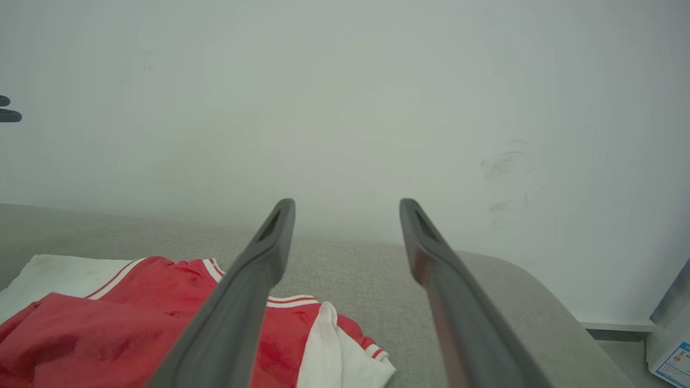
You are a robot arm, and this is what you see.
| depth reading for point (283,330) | 23.8 centimeters. |
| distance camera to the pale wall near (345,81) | 49.7 centimeters. |
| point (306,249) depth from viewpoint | 39.2 centimeters. |
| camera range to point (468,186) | 55.5 centimeters. |
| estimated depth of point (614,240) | 57.8 centimeters. |
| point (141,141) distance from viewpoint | 56.4 centimeters. |
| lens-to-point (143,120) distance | 54.7 centimeters. |
